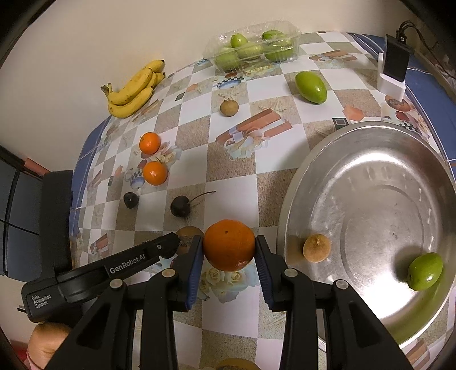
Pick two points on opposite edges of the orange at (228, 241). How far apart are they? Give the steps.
Real size ≈ 3.6 cm
Opposite edges: (228, 219), (228, 271)
Size in pixels = 271 - 219 = 52 px
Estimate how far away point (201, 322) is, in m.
0.167
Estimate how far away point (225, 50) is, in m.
0.267
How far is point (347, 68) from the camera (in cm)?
18.8
